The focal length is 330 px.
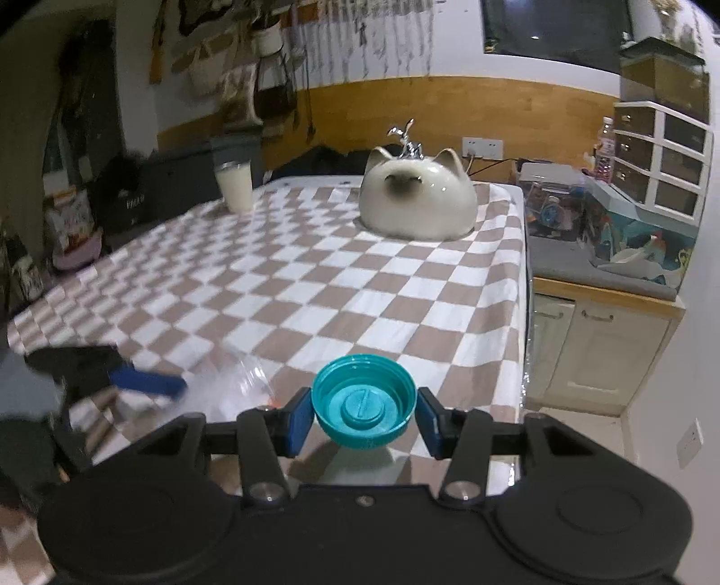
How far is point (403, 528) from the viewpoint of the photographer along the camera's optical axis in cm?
4.7

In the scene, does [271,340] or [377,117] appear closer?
[271,340]

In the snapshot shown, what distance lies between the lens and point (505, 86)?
103.7 cm

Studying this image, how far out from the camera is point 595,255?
798 millimetres

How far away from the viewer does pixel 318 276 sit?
37.3cm

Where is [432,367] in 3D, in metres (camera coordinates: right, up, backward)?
(0.047, -0.041, -0.238)

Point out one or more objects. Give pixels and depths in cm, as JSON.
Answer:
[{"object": "teal screw cap", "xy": [363, 401], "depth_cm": 13.6}, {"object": "checkered cloth", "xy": [360, 288], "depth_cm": 34.4}, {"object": "low cabinet", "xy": [599, 351], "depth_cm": 86.6}]

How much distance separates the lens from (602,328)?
0.822 metres

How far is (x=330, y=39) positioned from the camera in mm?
1155

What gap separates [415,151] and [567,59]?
1177 millimetres

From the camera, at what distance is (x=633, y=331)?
779mm

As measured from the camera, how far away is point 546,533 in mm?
40

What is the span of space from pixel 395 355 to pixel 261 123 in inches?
64.58

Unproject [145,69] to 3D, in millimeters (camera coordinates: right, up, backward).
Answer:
(-1545, 1682, -1462)

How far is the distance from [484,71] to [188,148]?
137.6cm

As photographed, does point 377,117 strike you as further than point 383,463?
Yes

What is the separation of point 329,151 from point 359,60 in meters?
0.502

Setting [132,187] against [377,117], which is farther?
[132,187]
